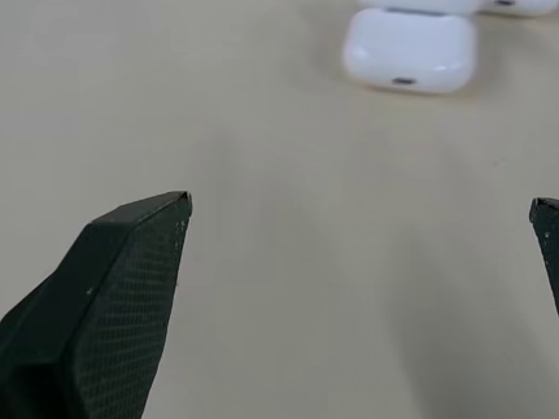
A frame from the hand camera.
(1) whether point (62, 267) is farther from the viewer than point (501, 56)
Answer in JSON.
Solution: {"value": false}
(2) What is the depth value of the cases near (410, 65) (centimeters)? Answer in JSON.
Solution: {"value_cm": 18.7}
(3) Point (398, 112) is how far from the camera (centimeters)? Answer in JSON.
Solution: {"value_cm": 19.2}
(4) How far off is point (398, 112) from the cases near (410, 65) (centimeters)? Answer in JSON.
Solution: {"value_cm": 1.8}
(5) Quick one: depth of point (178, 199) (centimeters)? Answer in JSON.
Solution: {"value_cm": 10.2}
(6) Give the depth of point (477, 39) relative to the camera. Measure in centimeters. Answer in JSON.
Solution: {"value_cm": 21.3}
